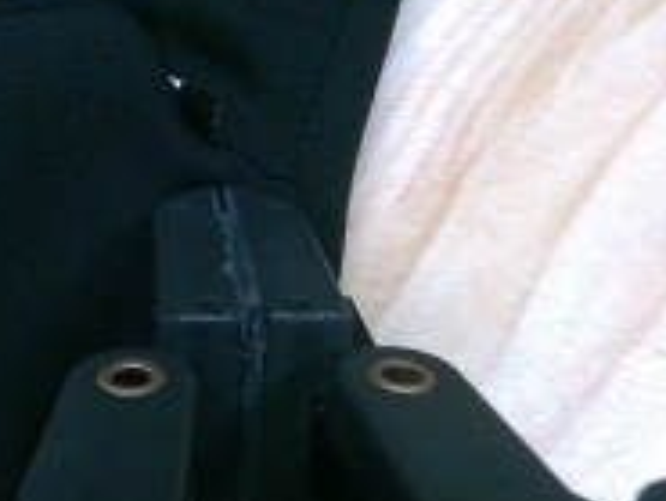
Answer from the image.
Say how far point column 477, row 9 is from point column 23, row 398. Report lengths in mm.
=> Close to 94 mm.
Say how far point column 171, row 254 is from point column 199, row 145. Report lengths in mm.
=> Close to 21 mm.
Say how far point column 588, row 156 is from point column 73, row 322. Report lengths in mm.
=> Close to 81 mm.
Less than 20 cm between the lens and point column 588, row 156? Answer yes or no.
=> yes
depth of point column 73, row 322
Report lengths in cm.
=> Approximately 9.4 cm.
